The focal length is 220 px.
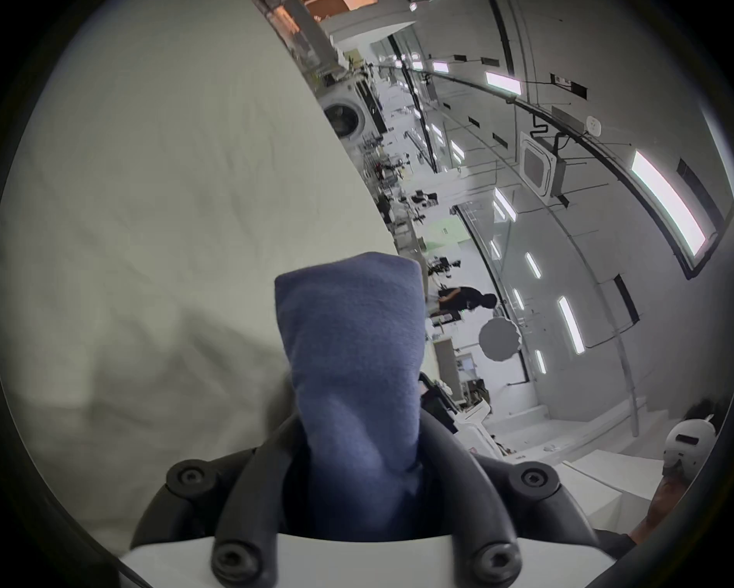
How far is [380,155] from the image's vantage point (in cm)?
760.6

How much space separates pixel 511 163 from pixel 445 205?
3261 mm

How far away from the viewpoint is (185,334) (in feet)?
0.40

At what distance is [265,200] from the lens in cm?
25.1

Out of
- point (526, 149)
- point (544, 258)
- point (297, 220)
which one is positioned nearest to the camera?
point (297, 220)

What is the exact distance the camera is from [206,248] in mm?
157

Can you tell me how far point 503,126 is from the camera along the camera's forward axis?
5236 mm

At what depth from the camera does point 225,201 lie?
185 mm

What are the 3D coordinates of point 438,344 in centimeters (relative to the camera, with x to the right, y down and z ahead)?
(133.3, 94.1, 385.4)

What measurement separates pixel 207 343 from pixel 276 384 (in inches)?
3.38

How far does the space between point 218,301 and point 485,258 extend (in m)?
11.62

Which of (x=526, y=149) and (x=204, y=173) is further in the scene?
(x=526, y=149)

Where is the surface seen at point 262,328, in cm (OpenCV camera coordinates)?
(-10.6, 3.5, 20.6)

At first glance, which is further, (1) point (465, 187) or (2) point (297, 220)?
(1) point (465, 187)

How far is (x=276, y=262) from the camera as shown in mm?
253

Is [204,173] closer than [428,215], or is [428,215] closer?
[204,173]

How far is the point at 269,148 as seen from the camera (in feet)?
0.91

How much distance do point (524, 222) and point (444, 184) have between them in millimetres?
3516

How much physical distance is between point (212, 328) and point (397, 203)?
554.3 centimetres

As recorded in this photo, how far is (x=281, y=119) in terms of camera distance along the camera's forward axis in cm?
33.0

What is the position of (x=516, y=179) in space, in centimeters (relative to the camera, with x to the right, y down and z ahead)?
(556.1, -428.7, 620.5)

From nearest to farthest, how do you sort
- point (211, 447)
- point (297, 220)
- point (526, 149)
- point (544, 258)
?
1. point (211, 447)
2. point (297, 220)
3. point (526, 149)
4. point (544, 258)

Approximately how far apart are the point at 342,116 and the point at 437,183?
6.09 metres
